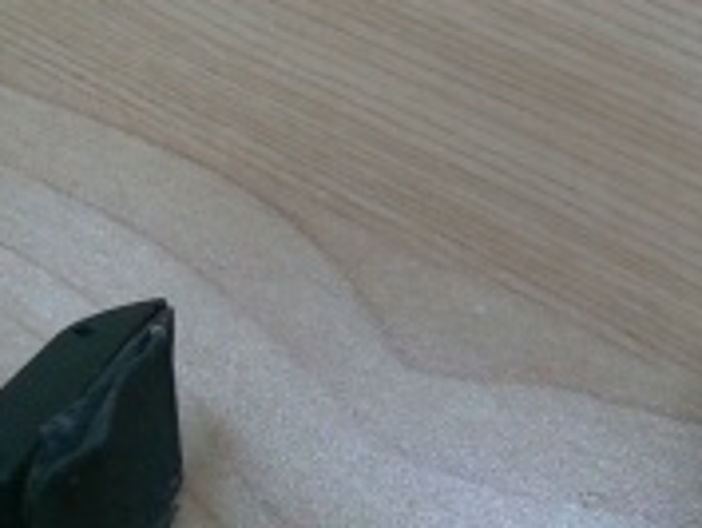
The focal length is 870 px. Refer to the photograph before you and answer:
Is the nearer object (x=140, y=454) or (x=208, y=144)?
(x=140, y=454)

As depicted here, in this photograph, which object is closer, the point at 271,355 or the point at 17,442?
the point at 17,442

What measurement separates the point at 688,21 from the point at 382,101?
0.051 meters

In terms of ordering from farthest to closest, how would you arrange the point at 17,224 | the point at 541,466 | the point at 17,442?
the point at 17,224
the point at 541,466
the point at 17,442

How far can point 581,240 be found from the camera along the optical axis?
0.389 feet

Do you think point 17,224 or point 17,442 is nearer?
point 17,442

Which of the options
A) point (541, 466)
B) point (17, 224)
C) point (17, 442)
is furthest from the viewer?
point (17, 224)

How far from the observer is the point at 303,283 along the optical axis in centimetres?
11.8

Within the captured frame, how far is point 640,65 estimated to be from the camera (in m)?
0.133

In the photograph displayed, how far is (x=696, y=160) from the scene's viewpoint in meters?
0.124

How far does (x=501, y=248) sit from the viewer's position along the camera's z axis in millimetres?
119

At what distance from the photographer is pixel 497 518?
0.329 ft

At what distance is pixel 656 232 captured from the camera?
0.118 m

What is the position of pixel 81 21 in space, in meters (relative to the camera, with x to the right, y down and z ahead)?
(-0.044, -0.039, 0.146)

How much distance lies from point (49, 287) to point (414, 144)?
5.5 cm

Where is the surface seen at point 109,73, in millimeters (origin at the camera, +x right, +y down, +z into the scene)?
(-38, -30, 139)

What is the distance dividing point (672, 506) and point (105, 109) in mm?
99

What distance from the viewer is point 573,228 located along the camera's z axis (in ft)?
0.392

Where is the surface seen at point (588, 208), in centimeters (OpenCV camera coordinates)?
(3.4, -0.8, 12.1)

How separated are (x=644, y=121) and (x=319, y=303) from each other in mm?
56

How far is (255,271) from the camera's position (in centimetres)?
12.0

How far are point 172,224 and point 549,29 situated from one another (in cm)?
6.7

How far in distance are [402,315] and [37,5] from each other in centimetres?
8.3
